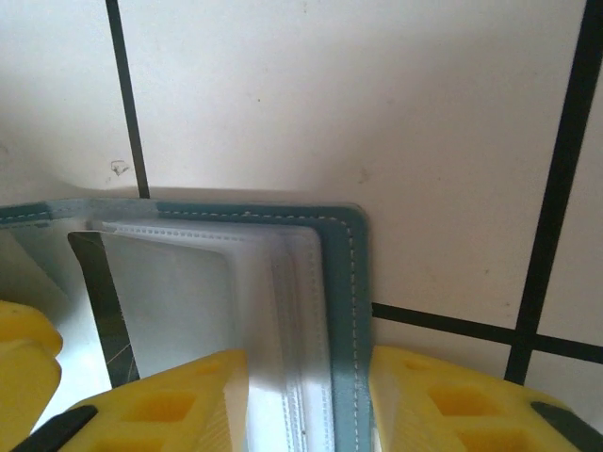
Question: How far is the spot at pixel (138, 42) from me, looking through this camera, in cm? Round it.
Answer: 9 cm

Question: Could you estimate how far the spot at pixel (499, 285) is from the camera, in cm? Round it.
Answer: 8 cm

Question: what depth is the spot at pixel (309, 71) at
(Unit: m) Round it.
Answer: 0.08 m

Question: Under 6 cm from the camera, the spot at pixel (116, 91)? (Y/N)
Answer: N

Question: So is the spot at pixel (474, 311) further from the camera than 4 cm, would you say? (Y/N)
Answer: Y

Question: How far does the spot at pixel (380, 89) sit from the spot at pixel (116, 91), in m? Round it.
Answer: 0.07 m

